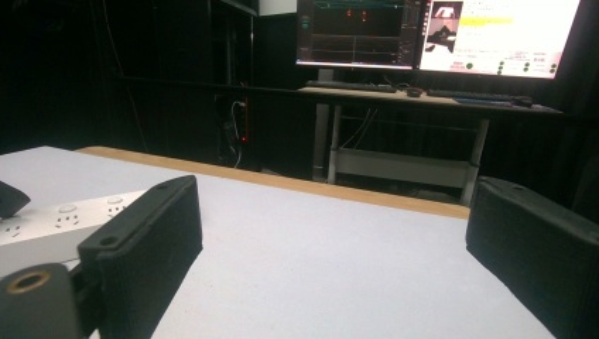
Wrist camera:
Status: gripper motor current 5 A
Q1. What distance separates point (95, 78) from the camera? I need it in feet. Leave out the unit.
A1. 4.6

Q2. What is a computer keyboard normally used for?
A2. Typing text and commands.

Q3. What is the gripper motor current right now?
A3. 5 A

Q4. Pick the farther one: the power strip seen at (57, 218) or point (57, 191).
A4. point (57, 191)

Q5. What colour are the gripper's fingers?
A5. The gripper's fingers are black.

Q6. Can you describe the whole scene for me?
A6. Two gripper fingers reach out over a pale tabletop, with a white power strip on the left. Behind it, a desk with lit screens stands in a dark area, with some cables hanging nearby.

